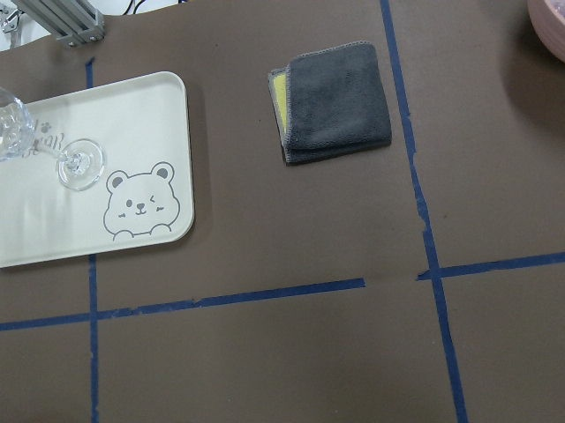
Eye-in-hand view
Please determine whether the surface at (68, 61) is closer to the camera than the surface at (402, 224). No
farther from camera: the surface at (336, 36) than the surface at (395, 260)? Yes
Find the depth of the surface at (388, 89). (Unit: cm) 47.0 cm
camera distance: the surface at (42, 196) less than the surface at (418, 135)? No
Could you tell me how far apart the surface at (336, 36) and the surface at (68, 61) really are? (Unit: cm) 37.5 cm
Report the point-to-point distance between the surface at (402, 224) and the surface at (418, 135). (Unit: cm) 10.2 cm
